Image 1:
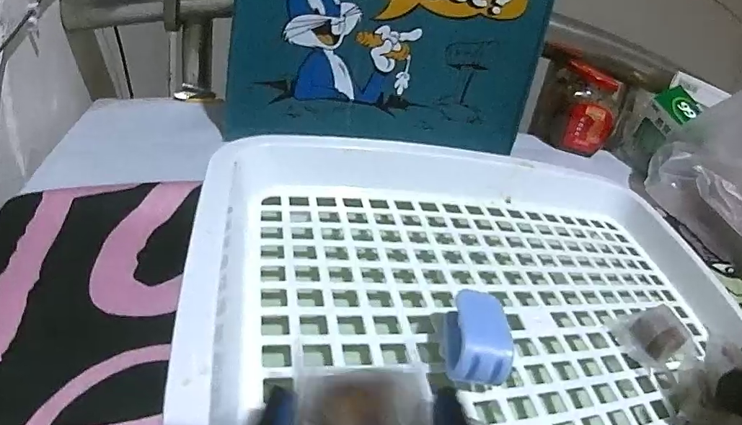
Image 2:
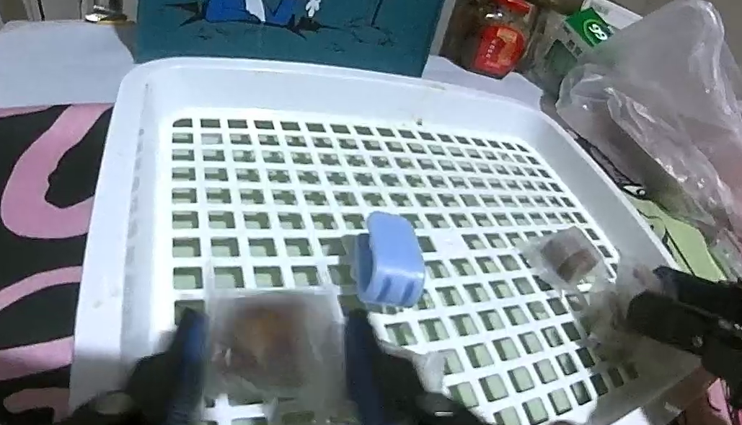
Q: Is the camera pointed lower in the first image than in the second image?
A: no
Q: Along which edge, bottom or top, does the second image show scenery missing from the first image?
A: bottom
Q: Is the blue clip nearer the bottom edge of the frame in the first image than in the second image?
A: yes
